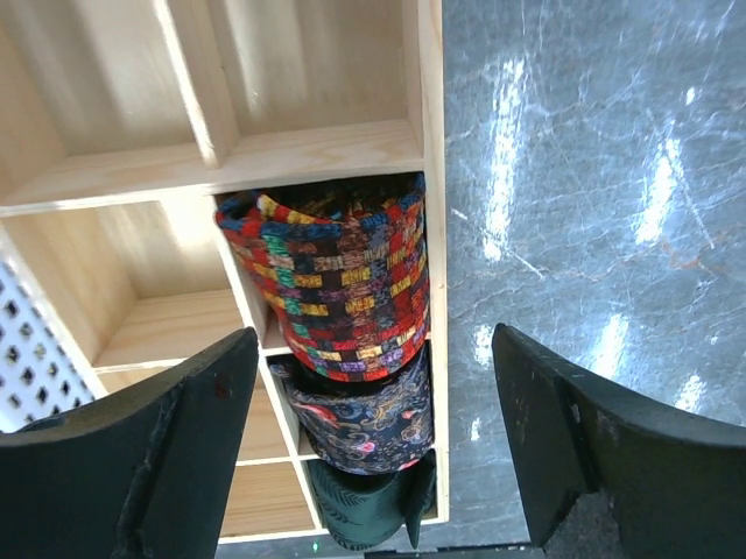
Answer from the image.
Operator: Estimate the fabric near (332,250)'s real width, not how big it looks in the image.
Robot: around 5.8cm
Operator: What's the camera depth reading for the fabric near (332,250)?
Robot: around 13.3cm
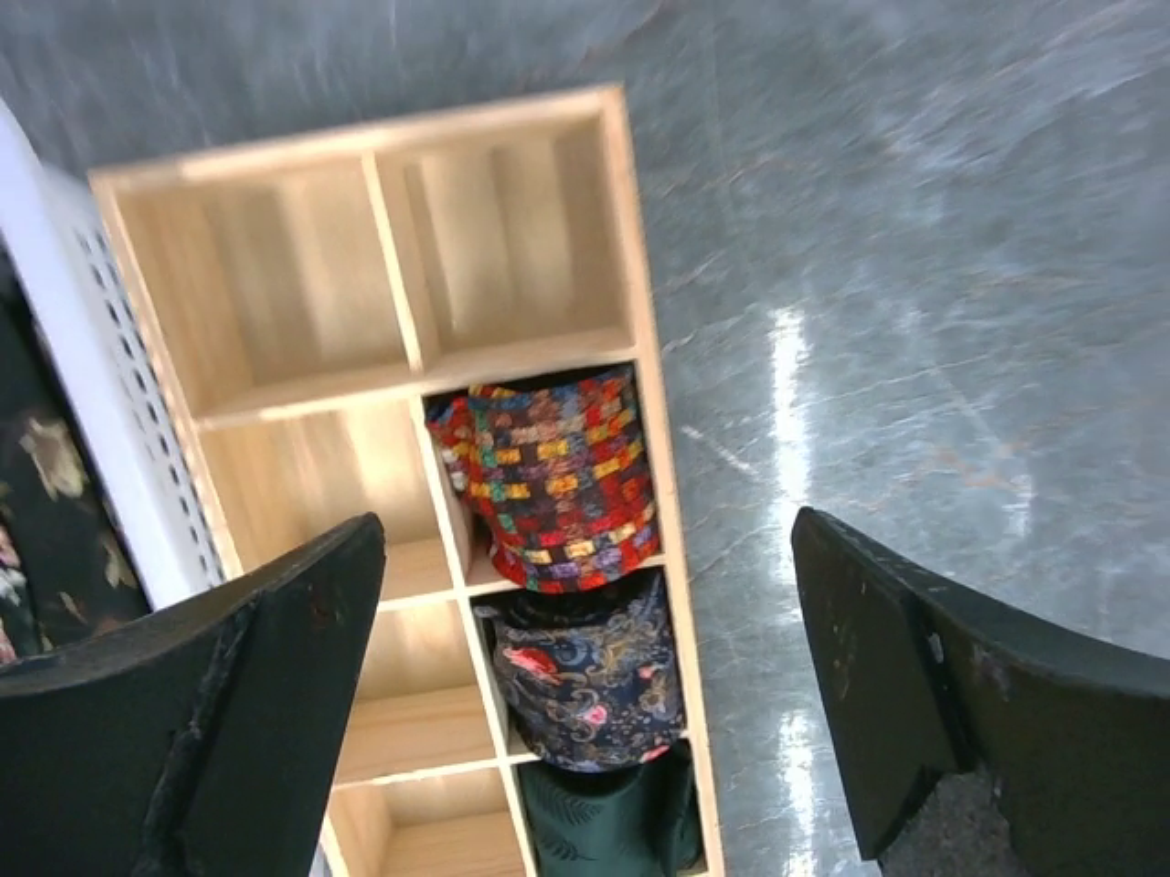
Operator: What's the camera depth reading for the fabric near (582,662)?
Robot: around 24.2cm
